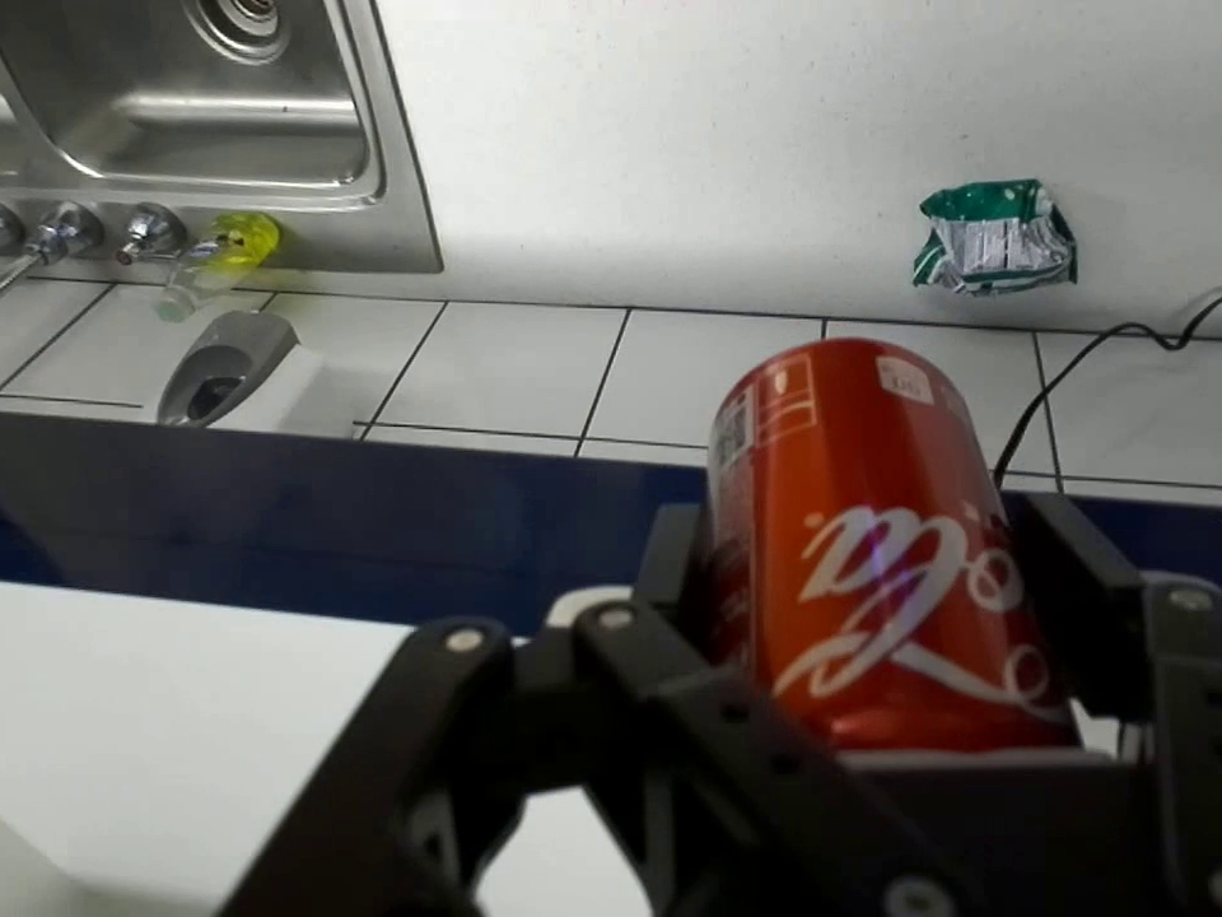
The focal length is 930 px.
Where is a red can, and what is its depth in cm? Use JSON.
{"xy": [873, 619], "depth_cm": 12.7}
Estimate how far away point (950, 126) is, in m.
0.790
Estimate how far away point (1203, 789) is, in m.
0.079
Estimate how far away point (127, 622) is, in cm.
27.9
